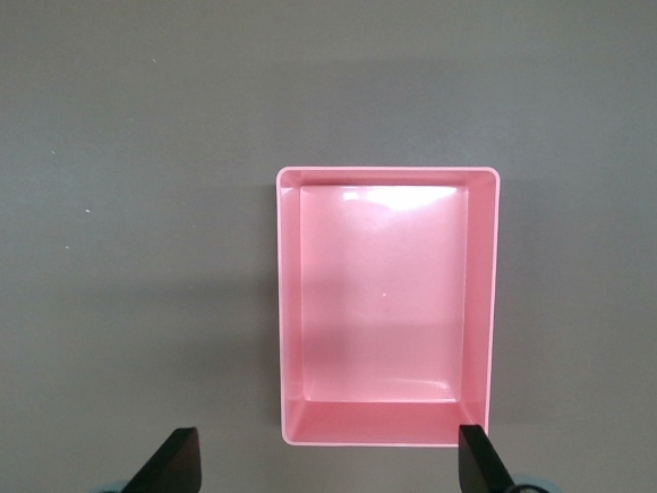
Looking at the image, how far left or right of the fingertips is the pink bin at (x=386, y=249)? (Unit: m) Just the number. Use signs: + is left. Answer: -0.052
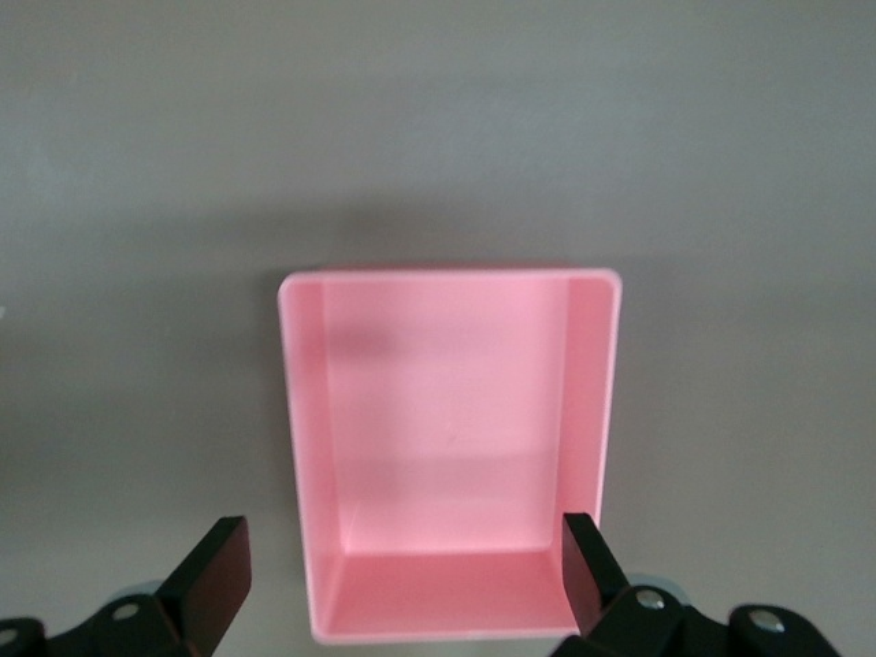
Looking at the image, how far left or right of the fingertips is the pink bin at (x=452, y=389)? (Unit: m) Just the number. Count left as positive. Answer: -0.024
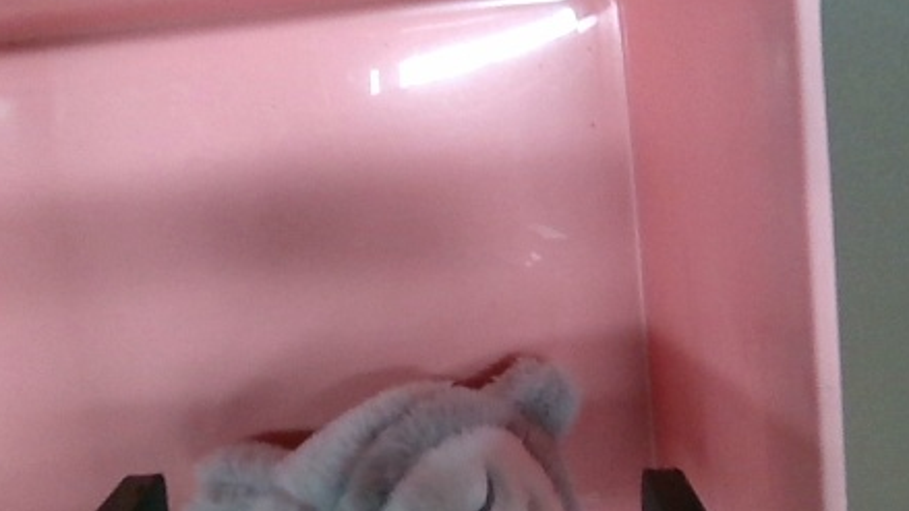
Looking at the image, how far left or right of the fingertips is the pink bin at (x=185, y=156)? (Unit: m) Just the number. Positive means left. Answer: +0.065
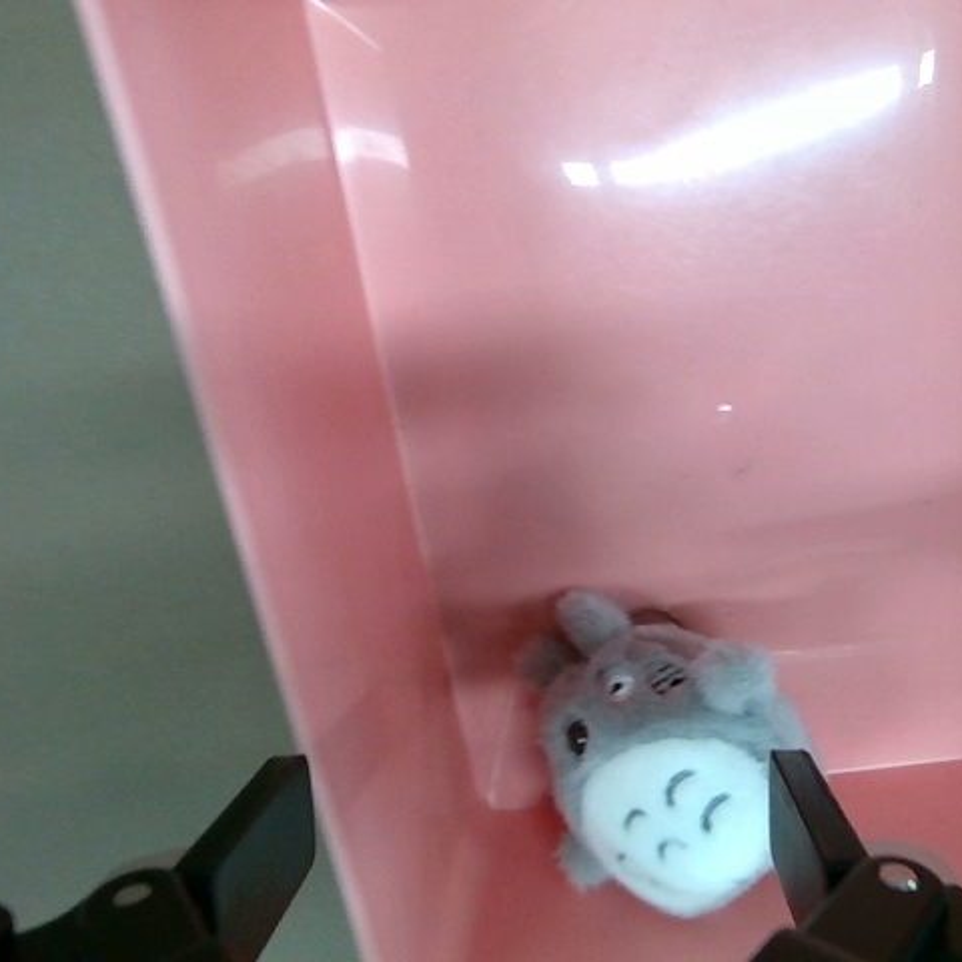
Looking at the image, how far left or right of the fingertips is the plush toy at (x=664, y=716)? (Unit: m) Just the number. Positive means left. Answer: -0.033
